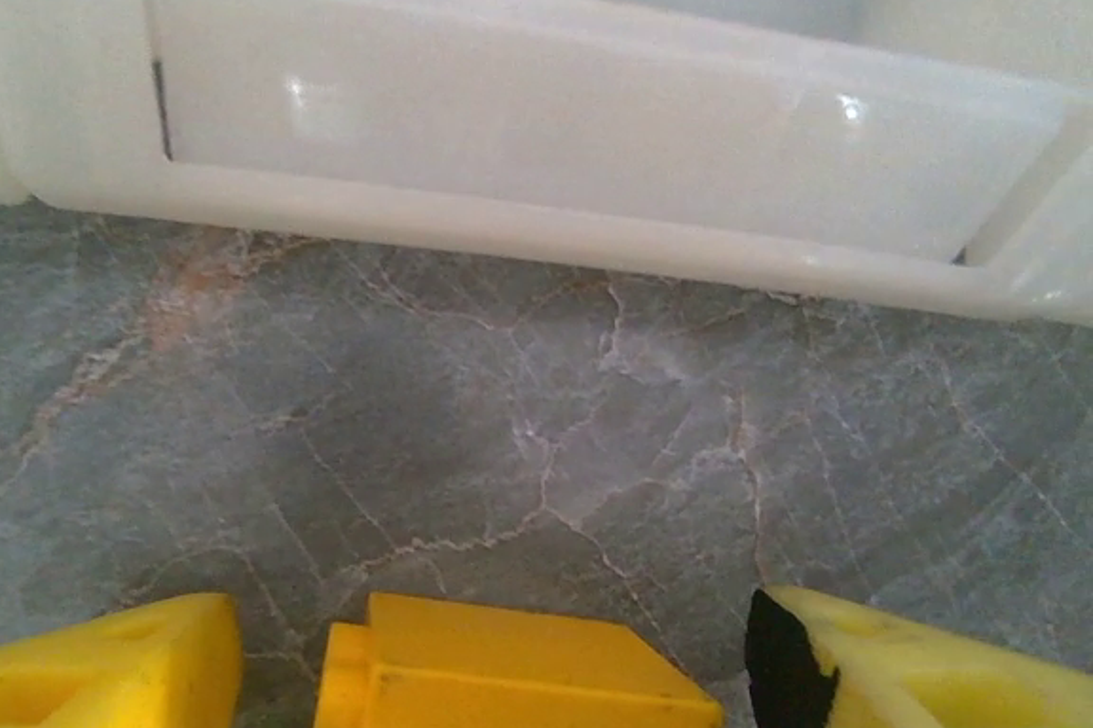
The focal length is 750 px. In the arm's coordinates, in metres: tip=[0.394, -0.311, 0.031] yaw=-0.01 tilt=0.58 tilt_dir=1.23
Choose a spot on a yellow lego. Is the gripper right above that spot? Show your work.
Yellow lego: pixel (515, 711)
Going straight down, the gripper lands at: (485, 628)
Offset right in the image ≈ 0.000 m
Offset up in the image ≈ -0.004 m
Image right, in the arm's axes = (cos(yaw), sin(yaw)) = (cos(-0.01), sin(-0.01)) = (1.000, -0.010)
Image up, in the arm's axes = (-sin(yaw), cos(yaw)) = (0.010, 1.000)
Move = offset right × image right + offset up × image up = 0.000 × (1.000, -0.010) + (-0.004) × (0.010, 1.000) = (0.000, -0.004) m
New position = tip + move = (0.394, -0.311) + (0.000, -0.004) = (0.394, -0.315) m
Length of the move = √(0.000² + (-0.004)²) = 0.004 m
Lined up (within 0.02 m)? 0.004 < 0.02, so yes
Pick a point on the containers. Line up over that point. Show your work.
Containers: pixel (581, 143)
Going straight down, the gripper lands at: (485, 628)
Offset right in the image ≈ 0.005 m
Offset up in the image ≈ 0.053 m
Image right, in the arm's axes = (cos(yaw), sin(yaw)) = (cos(-0.01), sin(-0.01)) = (1.000, -0.010)
Image up, in the arm's axes = (-sin(yaw), cos(yaw)) = (0.010, 1.000)
Move = offset right × image right + offset up × image up = 0.005 × (1.000, -0.010) + 0.053 × (0.010, 1.000) = (0.006, 0.053) m
New position = tip + move = (0.394, -0.311) + (0.006, 0.053) = (0.400, -0.258) m
Length of the move = √(0.006² + 0.053²) = 0.053 m
Already lined up (within 0.02 m)? 0.053 ≥ 0.02, so no
